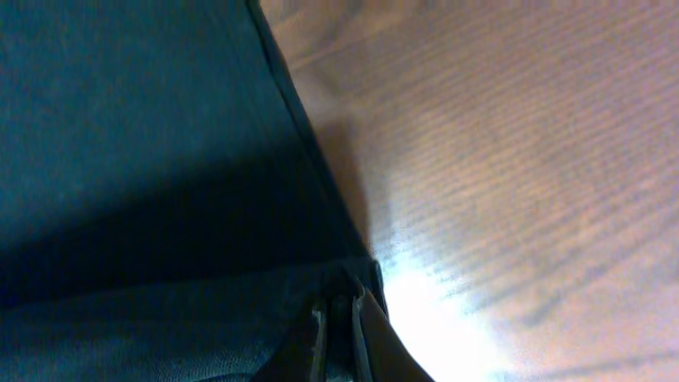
distance camera to the point at (464, 341) (centimeters): 20
the point at (254, 103) observed depth (centimeters): 17
more distant: the point at (672, 252) or the point at (620, 23): point at (672, 252)
viewer distance to the point at (279, 63) (centimeters): 17
the point at (273, 191) depth (from camera) (centimeters): 18
